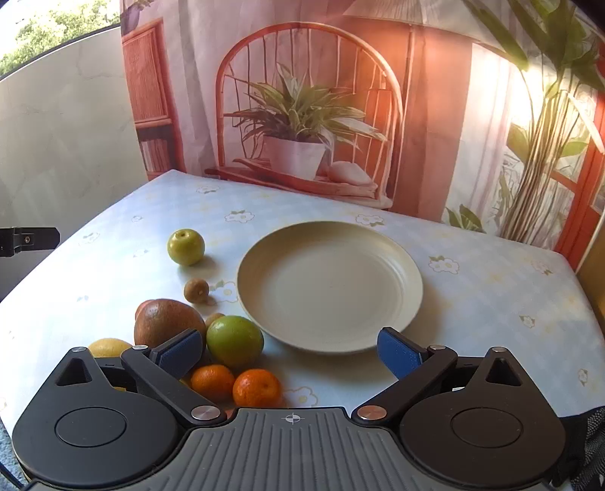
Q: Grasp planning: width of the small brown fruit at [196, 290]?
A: 2.8 cm
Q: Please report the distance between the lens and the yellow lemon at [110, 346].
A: 19.2 cm
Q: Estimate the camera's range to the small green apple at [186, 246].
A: 32.3 cm
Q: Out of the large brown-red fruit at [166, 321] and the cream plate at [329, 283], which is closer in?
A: the large brown-red fruit
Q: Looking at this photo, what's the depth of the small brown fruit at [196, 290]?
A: 28.3 cm
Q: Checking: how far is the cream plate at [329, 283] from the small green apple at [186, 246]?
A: 17.2 cm
